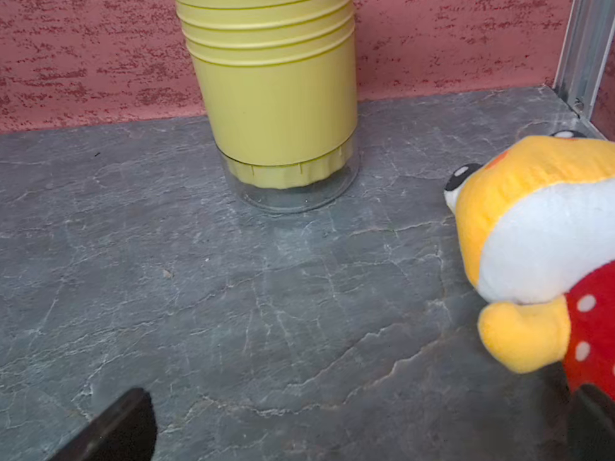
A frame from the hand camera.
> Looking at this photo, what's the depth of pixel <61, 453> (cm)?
Its depth is about 8.3 centimeters.
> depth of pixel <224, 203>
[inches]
I'd estimate 13.5 inches.
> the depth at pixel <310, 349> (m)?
Approximately 0.244 meters.
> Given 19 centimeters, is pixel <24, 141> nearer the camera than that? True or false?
false
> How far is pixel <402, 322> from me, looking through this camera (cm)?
24.7 centimeters from the camera.
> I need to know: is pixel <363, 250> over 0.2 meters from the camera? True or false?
true
